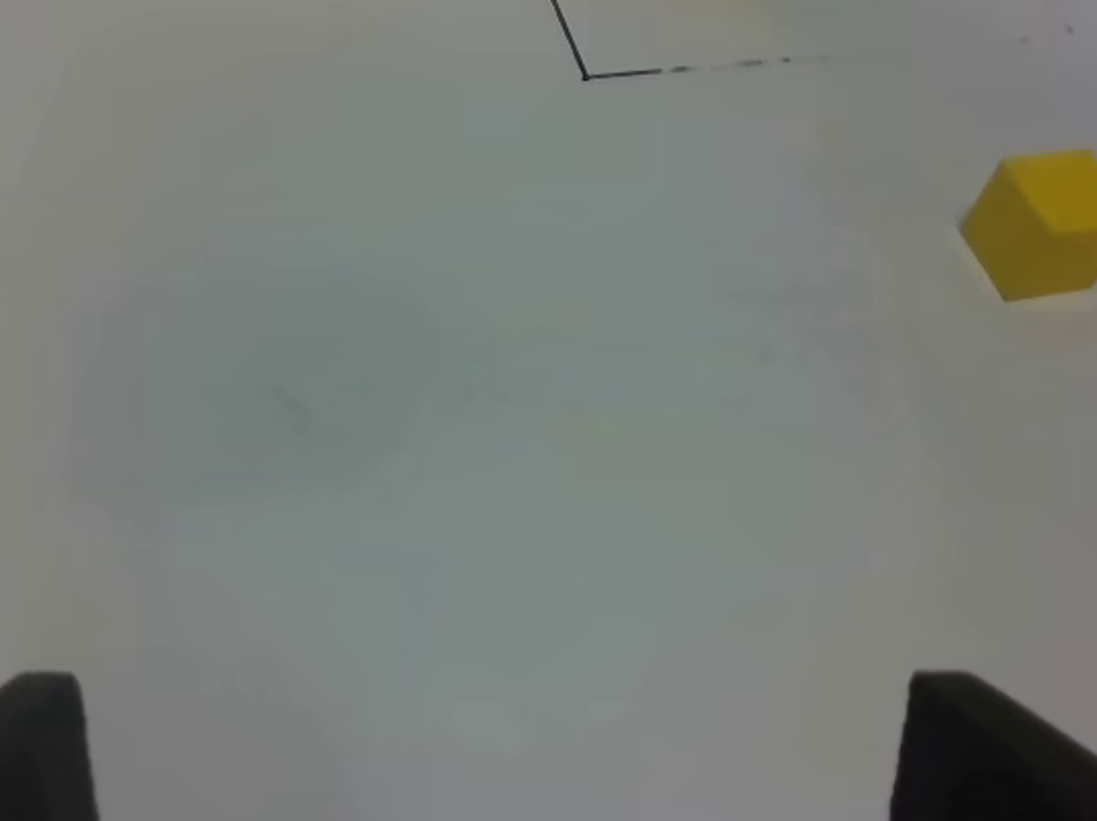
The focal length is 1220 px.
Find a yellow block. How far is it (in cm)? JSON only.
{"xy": [1037, 225], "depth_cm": 44.0}
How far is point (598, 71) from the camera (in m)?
0.515
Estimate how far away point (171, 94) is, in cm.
48.4
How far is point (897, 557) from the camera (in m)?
0.395
